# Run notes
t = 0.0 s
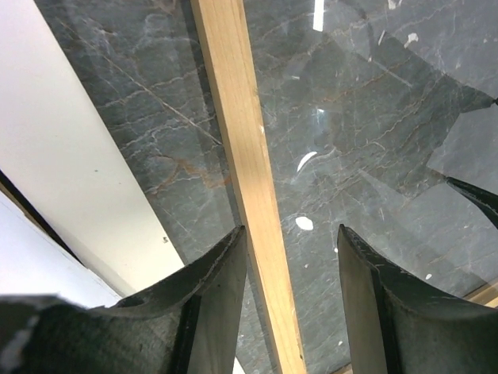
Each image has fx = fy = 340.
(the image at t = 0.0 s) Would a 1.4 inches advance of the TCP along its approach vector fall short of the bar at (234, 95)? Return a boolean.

True

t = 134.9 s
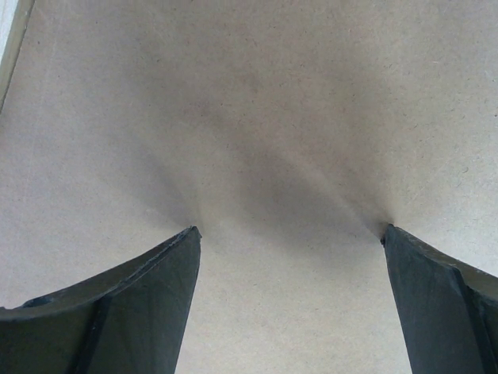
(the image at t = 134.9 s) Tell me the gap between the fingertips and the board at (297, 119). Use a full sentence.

From the fingertips, the distance to the board at (297, 119) comes to 2.0 inches.

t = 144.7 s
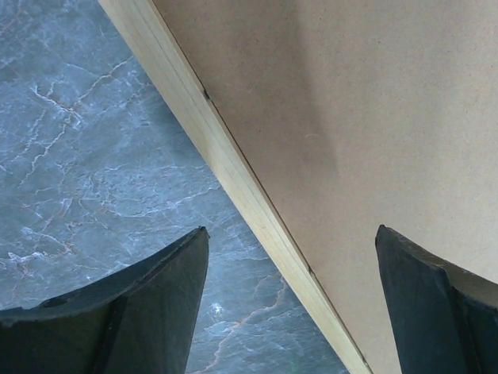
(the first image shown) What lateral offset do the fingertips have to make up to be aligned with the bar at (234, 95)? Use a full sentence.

The sideways correction needed to align the end effector with the bar at (234, 95) is 1.0 inches to the left.

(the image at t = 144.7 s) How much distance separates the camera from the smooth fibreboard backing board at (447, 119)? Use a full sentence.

The camera sees the smooth fibreboard backing board at (447, 119) at a depth of 6.5 inches.

